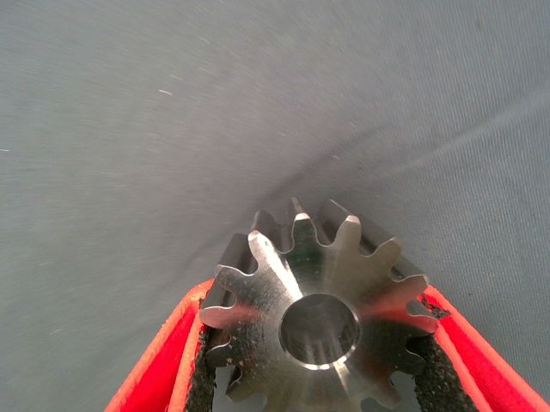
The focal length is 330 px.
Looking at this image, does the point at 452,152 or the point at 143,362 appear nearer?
the point at 143,362

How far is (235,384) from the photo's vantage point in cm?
7.0

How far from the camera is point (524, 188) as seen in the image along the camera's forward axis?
138mm

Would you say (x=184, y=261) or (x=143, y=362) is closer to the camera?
(x=143, y=362)

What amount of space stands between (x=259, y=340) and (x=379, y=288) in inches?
1.07

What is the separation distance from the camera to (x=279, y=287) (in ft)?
0.222

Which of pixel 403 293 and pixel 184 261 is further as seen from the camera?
pixel 184 261

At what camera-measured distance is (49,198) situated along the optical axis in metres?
0.111

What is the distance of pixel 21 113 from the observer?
10.5 centimetres

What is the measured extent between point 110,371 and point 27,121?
0.094 metres

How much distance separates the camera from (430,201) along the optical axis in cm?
13.4

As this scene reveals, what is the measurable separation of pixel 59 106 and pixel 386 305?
11.4 centimetres

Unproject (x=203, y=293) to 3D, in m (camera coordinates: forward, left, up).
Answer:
(0.080, 0.019, -0.022)

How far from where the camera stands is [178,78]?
111 mm

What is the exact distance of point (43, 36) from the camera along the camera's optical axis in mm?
103

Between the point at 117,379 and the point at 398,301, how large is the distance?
115 millimetres

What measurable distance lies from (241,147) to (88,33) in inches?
2.38

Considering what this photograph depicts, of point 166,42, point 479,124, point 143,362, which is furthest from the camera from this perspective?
point 479,124

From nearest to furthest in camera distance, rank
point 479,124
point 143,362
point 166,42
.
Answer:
point 143,362
point 166,42
point 479,124

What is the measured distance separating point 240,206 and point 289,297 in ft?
0.193

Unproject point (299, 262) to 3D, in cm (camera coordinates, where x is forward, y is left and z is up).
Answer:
(6.7, -0.4, -1.2)

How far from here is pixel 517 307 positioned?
145 mm

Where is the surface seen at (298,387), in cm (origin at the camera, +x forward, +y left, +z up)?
(6.9, -0.4, -3.9)
